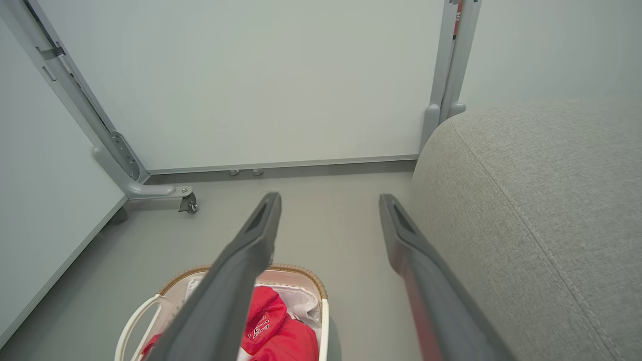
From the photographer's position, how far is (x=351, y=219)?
2.373 feet

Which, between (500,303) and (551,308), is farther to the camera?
(500,303)

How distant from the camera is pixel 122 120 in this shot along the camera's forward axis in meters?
0.778

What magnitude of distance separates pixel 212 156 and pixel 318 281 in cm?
63.7

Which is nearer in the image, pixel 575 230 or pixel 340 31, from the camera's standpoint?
pixel 575 230

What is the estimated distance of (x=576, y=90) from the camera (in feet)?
2.051

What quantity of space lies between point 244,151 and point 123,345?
610 millimetres

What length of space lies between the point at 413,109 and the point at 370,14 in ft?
0.867

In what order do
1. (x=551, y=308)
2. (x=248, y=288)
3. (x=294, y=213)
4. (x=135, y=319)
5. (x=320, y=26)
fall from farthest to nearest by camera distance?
(x=294, y=213) → (x=320, y=26) → (x=135, y=319) → (x=551, y=308) → (x=248, y=288)

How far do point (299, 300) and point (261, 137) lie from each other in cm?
52.7

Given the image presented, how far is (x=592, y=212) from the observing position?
212 millimetres

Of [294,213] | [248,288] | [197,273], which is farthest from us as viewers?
[294,213]

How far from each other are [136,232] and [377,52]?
908 mm

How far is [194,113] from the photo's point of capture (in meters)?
0.745

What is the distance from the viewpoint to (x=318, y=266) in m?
0.620

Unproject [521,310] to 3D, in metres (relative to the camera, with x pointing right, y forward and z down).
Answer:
(0.179, 0.212, 0.101)

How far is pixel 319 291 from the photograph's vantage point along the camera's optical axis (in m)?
0.411

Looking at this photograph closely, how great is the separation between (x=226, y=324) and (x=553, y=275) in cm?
26.4

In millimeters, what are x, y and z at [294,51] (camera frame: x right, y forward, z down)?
(-71, 620, -373)

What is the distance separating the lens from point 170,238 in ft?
2.472

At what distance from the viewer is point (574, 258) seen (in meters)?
0.196

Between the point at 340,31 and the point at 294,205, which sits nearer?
the point at 340,31

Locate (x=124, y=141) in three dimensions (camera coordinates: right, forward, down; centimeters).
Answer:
(-68.9, 82.7, -19.8)
